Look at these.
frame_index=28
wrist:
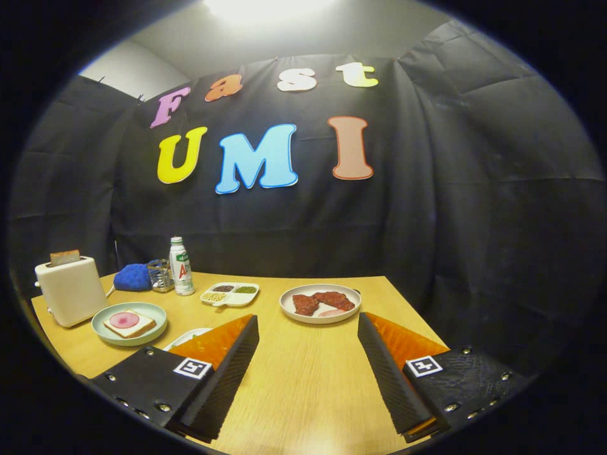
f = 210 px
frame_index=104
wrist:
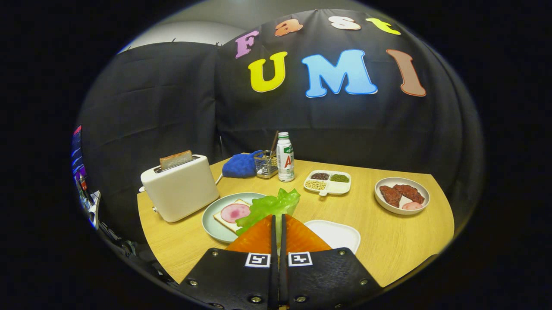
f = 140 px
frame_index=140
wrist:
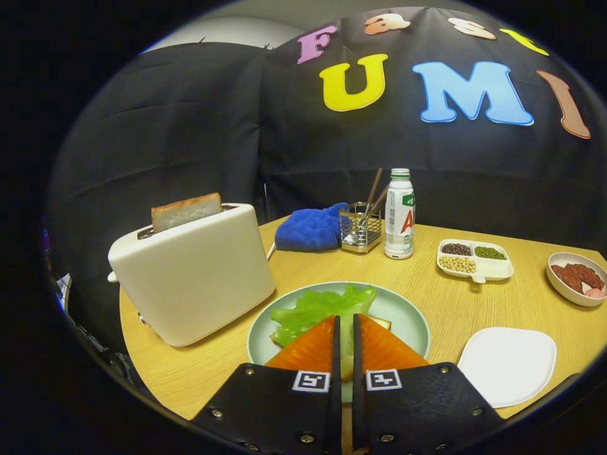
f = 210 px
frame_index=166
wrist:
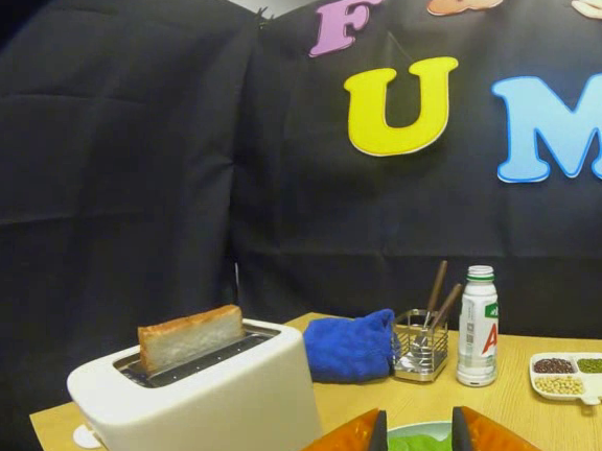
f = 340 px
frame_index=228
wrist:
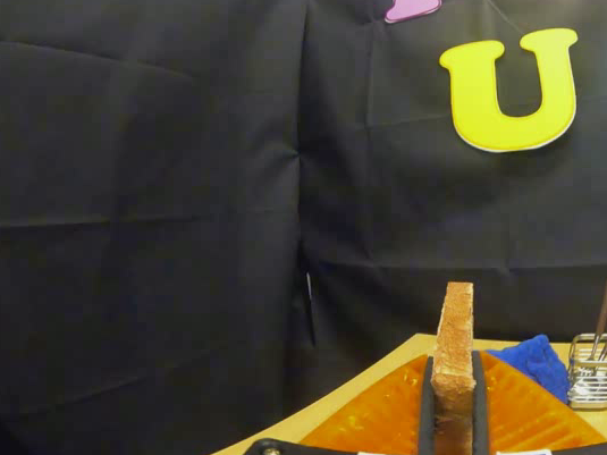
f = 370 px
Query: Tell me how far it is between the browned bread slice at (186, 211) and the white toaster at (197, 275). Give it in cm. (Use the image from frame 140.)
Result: Around 10.3 cm, point to point.
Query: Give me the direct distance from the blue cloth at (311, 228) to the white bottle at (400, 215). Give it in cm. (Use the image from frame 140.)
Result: Roughly 20.6 cm in a straight line.
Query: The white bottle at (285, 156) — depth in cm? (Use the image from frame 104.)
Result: Its depth is about 50.4 cm.
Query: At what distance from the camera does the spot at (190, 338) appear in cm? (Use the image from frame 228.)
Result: About 82.5 cm from the camera.
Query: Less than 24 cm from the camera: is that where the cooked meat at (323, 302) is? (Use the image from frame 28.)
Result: nope
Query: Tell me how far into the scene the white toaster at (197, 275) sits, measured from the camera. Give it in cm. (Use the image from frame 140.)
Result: Roughly 22.1 cm from the viewpoint.
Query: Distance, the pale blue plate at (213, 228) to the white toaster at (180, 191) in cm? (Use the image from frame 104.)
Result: Close to 14.5 cm.
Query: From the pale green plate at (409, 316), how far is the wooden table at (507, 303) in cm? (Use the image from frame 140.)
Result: roughly 17.7 cm
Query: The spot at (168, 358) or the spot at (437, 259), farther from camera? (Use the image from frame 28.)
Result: The farther one is the spot at (437, 259).
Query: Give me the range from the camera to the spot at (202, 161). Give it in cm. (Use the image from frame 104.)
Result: Somewhere near 36.5 cm.
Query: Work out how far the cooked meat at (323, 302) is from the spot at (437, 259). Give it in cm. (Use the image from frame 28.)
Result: About 50.9 cm, straight-line.
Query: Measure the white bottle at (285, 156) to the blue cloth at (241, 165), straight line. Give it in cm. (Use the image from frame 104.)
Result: I'd say 21.1 cm.
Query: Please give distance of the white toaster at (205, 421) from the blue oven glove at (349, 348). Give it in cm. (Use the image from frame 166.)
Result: Around 34.2 cm.
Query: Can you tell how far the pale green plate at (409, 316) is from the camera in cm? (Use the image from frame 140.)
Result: Roughly 20.3 cm.
